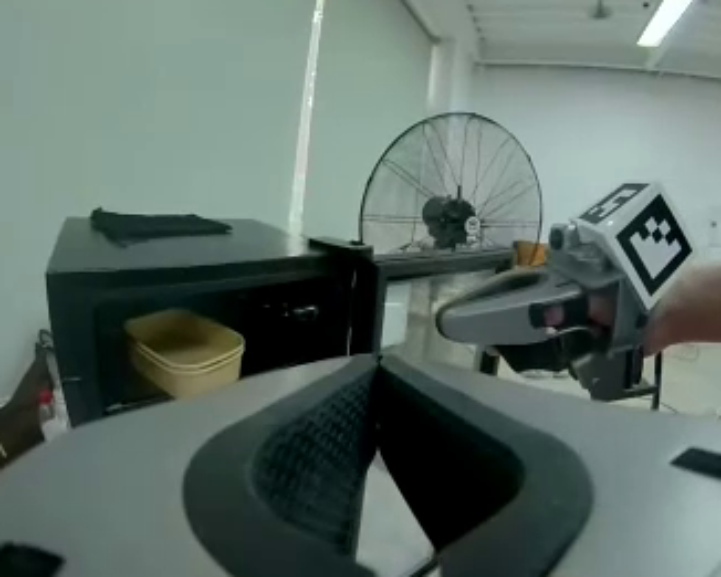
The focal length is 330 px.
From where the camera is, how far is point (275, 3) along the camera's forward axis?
1.052 meters

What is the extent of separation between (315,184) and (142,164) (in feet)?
2.965

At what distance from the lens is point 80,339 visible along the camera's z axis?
0.951 ft

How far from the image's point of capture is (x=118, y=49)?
67.7 cm

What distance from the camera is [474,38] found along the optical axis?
2.911 metres

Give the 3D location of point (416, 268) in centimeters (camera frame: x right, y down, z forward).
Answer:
(8.7, -2.9, 51.7)

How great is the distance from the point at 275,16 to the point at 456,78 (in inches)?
92.85

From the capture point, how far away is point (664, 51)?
81.63 inches

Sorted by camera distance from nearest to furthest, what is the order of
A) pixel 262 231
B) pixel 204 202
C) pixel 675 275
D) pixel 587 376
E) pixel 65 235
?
pixel 675 275, pixel 587 376, pixel 65 235, pixel 262 231, pixel 204 202

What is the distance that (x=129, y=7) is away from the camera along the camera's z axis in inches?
25.10

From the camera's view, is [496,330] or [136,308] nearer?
[496,330]

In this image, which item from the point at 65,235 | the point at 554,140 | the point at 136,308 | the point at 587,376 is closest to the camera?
the point at 587,376

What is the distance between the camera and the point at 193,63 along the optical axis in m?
0.892

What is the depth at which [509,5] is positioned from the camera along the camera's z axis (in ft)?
7.206

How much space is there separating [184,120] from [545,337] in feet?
3.897

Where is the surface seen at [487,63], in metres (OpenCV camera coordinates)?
(1.532, -2.583, 3.148)

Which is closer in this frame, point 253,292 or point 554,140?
point 253,292

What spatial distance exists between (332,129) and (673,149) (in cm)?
367.9

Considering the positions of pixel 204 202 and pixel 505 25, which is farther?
pixel 505 25

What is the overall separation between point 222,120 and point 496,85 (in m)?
3.514

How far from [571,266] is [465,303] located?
0.088 meters

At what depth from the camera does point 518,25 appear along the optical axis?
2504 mm

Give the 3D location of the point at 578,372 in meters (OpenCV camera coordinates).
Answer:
(0.164, 0.073, 0.237)
